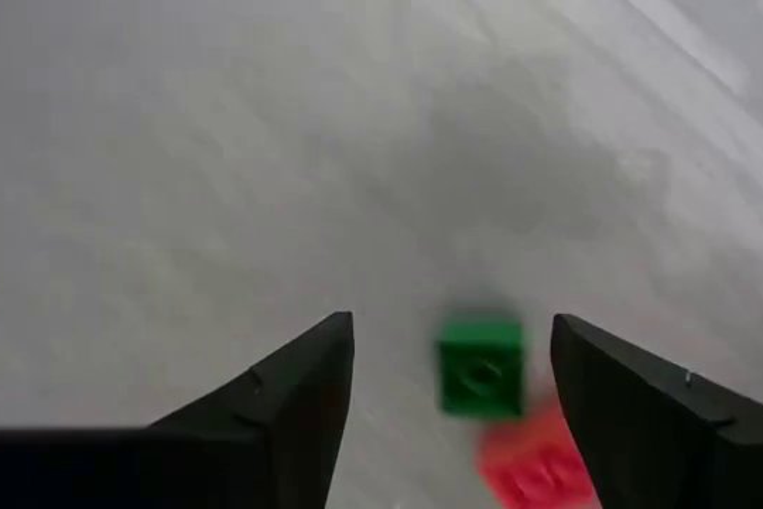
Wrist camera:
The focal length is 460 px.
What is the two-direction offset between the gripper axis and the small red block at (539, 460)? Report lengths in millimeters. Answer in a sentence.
To center the small red block at (539, 460) on the tool axis, the gripper moves 38 mm to the right and 80 mm down.
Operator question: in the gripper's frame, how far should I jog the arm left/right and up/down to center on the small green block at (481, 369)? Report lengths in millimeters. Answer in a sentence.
To center the small green block at (481, 369) on the tool axis, the gripper moves 15 mm to the right and 42 mm down.
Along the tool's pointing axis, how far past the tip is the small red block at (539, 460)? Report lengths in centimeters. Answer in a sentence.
The along-axis distance from the fingertips to the small red block at (539, 460) works out to 4.1 cm.
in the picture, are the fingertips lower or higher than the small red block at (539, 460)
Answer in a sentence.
The fingertips are higher in the picture.
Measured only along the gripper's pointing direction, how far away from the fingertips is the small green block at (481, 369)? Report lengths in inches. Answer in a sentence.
The forward offset of the small green block at (481, 369) from the gripper's fingertips along the gripper's pointing direction is 1.8 in.
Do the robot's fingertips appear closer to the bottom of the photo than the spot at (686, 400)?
No.
